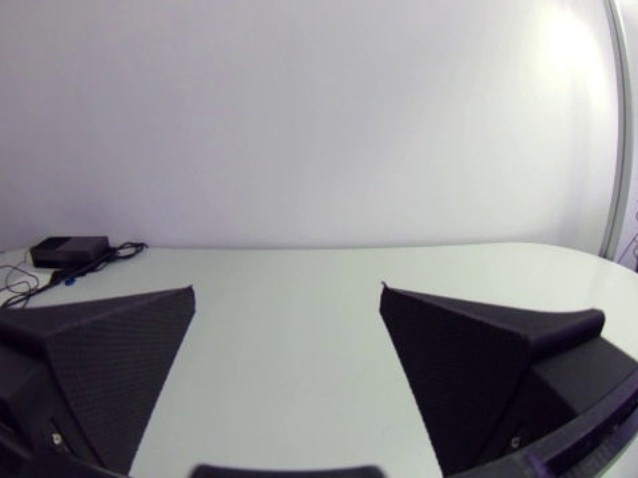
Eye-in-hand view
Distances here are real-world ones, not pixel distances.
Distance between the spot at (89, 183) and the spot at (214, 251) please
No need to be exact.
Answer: 0.44m
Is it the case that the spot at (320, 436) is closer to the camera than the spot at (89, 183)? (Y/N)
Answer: Y
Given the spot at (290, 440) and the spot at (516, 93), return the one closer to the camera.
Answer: The spot at (290, 440)
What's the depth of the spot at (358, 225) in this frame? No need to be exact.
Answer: 0.81m
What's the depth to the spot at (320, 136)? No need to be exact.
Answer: 0.71m
